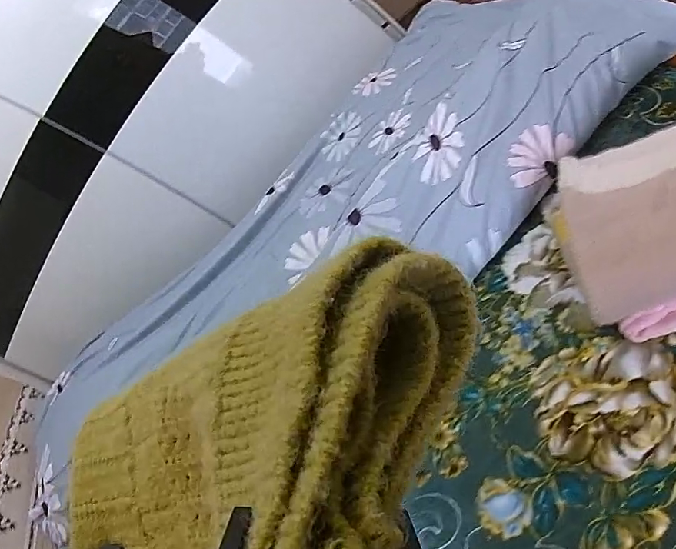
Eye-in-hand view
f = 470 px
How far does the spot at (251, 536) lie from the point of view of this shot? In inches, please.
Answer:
3.3 in
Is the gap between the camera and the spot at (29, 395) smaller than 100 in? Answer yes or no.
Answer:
yes
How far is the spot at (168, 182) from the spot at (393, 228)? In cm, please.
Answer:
117.3 cm
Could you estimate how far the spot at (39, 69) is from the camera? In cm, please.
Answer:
136.2 cm
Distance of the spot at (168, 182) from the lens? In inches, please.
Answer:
68.2 in
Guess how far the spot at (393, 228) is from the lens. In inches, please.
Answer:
34.3 in
